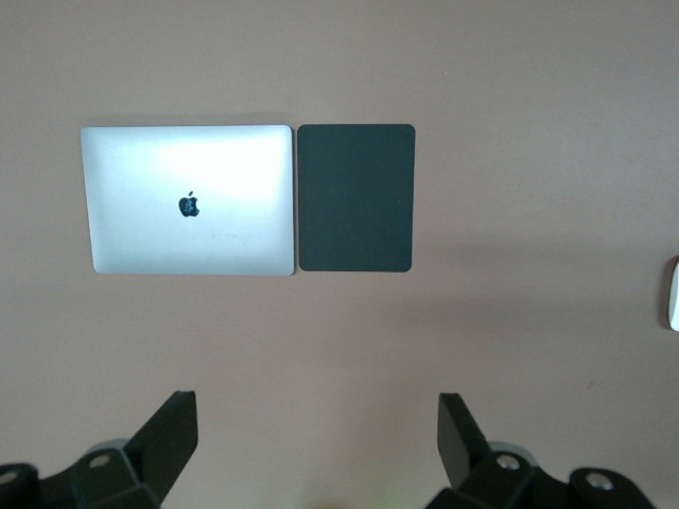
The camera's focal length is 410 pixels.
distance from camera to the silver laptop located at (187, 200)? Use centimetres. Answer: 59.3 centimetres.
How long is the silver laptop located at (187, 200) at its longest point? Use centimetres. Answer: 30.5 centimetres.
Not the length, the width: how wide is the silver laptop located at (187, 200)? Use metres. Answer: 0.212 metres.
